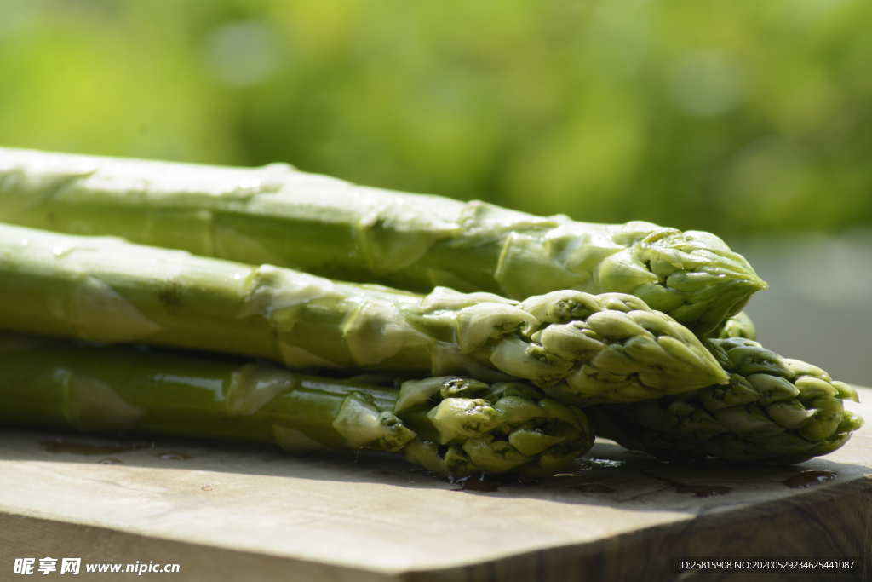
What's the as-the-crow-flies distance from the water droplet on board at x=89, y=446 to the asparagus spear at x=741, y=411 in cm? 10.6
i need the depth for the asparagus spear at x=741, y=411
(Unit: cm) 21.6
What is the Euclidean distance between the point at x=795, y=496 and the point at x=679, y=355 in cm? 2.6
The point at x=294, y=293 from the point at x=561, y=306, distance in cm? 4.7
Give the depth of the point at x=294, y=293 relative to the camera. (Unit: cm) 23.4
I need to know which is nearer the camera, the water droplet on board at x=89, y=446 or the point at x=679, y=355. point at x=679, y=355
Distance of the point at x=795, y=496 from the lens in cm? 20.4
